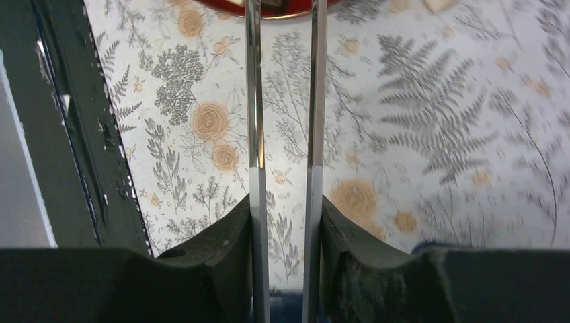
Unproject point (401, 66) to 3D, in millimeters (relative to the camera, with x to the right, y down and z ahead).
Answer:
(109, -95, 278)

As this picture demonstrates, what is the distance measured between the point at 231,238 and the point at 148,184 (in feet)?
0.912

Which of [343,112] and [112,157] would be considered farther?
[112,157]

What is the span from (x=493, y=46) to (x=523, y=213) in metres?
0.159

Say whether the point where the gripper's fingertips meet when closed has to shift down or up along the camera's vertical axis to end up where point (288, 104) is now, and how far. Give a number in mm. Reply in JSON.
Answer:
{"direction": "up", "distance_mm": 80}

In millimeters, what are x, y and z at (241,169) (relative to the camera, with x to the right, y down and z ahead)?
(-49, 5, 310)

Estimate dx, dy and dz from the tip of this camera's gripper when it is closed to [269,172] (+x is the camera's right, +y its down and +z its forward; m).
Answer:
(-0.019, -0.010, 0.156)

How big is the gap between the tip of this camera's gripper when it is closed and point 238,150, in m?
0.170

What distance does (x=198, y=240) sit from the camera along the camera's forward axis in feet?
0.284

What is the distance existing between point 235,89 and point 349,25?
13.0 cm

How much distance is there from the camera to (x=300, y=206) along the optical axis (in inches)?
11.94

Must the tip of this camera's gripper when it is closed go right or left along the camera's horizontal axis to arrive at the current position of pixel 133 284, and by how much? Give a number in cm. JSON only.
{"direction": "left", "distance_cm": 1.8}

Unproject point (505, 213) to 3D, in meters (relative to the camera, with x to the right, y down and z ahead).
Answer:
(0.207, 0.046, 0.274)

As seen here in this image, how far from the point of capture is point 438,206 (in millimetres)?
282

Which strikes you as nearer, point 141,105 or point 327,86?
point 327,86

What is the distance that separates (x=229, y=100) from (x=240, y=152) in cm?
5.6

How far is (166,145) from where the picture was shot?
320mm

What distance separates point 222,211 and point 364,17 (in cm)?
24.4

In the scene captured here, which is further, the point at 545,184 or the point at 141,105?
the point at 141,105

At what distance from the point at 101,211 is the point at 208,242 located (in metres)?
0.321

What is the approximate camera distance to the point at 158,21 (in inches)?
12.26

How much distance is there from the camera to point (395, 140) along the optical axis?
11.18 inches

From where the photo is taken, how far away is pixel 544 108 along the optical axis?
10.33 inches

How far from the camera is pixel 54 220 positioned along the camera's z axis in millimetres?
345

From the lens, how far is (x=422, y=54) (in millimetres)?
275
